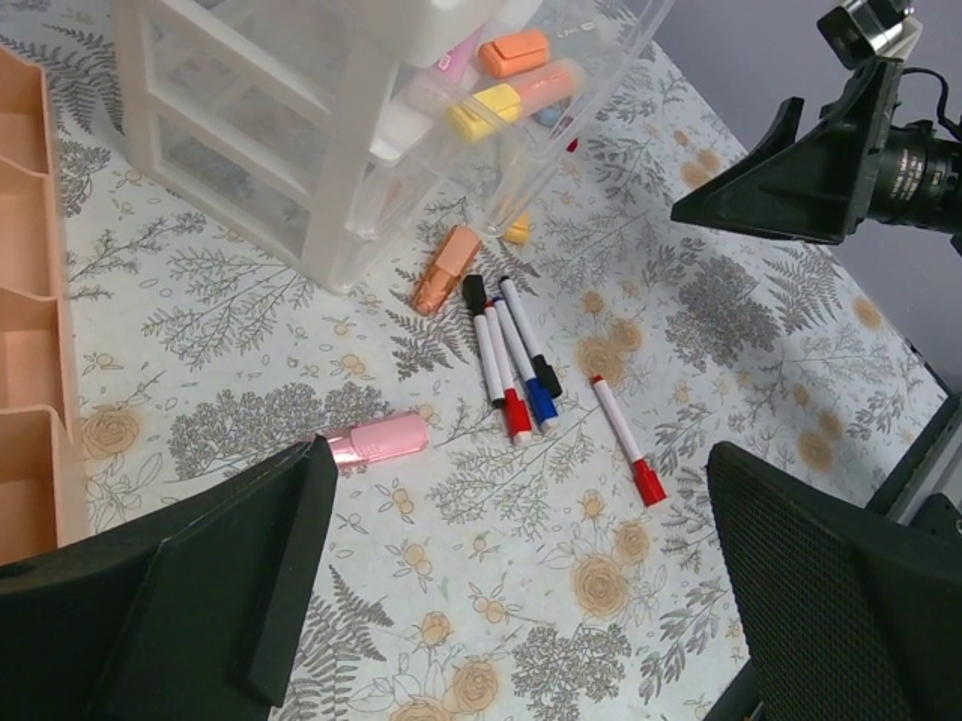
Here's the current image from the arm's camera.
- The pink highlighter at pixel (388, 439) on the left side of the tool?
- Yes.
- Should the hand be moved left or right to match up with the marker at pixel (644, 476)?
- Hmm, right.
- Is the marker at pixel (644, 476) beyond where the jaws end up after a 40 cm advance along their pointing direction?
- No.
